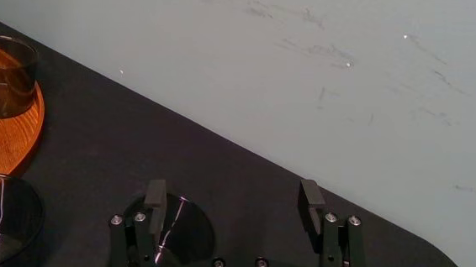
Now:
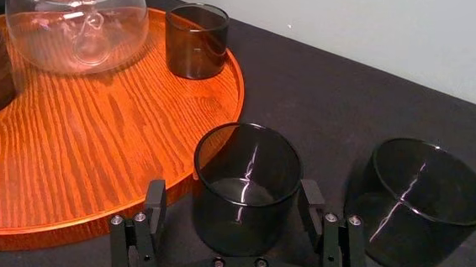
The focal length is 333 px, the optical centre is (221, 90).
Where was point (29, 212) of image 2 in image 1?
out of view
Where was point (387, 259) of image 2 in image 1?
out of view
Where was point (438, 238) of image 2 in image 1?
out of view
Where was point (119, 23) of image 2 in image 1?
out of view
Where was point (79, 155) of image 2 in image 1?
out of view
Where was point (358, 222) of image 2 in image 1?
on the gripper
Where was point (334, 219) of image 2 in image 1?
on the gripper
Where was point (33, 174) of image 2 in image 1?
out of view
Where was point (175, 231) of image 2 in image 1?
out of view
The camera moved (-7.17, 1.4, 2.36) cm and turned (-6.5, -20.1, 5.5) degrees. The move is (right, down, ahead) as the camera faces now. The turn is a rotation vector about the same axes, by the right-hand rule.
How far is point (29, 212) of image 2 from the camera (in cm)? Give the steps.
Match in image 1: out of view, so can't triangulate
Depth ≈ 21.6 cm
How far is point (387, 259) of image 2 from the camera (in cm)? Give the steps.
Match in image 1: out of view, so can't triangulate
Depth ≈ 20.3 cm
